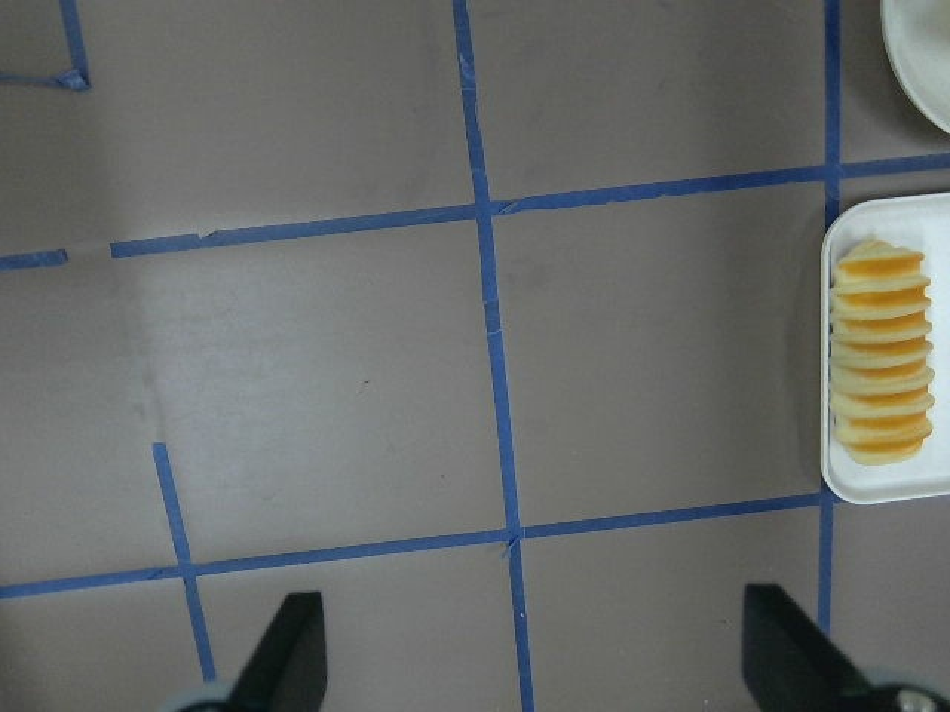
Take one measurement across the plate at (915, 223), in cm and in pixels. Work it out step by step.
Actual size ≈ 22.1 cm
Opposite edges: (885, 199), (885, 500)
Size in the image = 500 − 199 = 301 px
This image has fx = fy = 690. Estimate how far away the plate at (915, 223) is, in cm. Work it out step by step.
Distance from the camera = focal length × actual size / size in the image = 690 × 22.1 / 301 = 50.7 cm
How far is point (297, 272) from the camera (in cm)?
46.8
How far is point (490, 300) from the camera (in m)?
0.478
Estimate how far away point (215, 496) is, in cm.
50.3
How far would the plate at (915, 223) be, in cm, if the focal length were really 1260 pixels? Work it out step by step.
Distance from the camera = focal length × actual size / size in the image = 1260 × 22.1 / 301 = 92.5 cm
